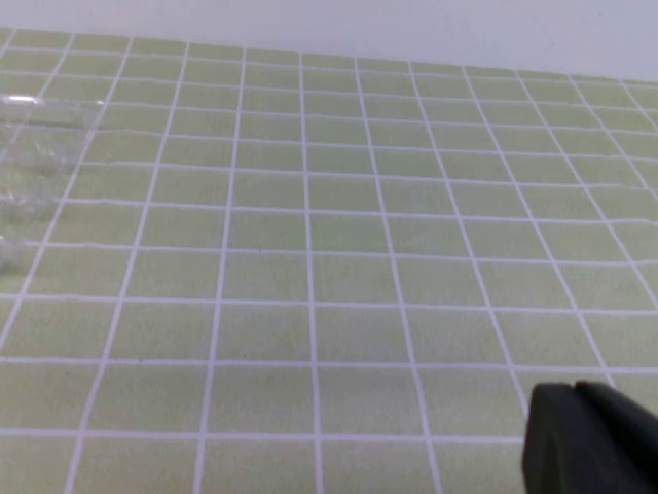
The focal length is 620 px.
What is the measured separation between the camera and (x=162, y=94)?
1.510ft

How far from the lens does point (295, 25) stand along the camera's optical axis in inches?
20.36

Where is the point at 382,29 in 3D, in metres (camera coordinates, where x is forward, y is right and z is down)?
(0.522, 0.053, -0.189)

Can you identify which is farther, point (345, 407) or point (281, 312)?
point (281, 312)

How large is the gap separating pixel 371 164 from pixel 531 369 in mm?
181

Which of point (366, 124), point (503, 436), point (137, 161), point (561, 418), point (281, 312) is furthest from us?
point (366, 124)

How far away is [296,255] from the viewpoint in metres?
0.350

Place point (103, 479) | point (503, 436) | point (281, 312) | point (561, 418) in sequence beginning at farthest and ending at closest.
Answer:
1. point (281, 312)
2. point (503, 436)
3. point (103, 479)
4. point (561, 418)

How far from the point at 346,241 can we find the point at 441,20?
0.843 feet

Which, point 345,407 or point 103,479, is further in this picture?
point 345,407

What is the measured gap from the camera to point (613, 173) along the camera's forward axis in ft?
1.462

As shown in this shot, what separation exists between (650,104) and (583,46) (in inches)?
2.94

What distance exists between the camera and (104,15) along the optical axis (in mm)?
506

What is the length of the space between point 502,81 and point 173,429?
1.347ft

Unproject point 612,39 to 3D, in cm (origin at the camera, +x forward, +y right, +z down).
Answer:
(53.5, 25.0, -18.4)

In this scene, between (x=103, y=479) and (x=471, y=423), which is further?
(x=471, y=423)

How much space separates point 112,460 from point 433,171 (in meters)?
0.277

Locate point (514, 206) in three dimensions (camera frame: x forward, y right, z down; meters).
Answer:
(0.406, 0.127, -0.031)

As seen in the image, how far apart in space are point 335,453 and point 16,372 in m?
0.145

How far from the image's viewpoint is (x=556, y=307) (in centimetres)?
34.1

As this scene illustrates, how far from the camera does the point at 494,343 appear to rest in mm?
317

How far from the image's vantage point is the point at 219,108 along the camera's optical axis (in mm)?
455

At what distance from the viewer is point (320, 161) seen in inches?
16.62
